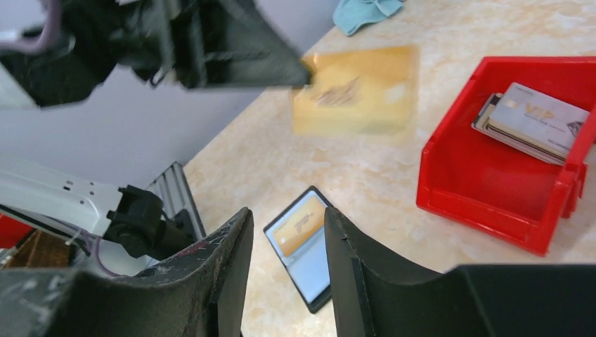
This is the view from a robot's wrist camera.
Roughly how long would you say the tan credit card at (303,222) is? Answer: approximately 8.8 cm
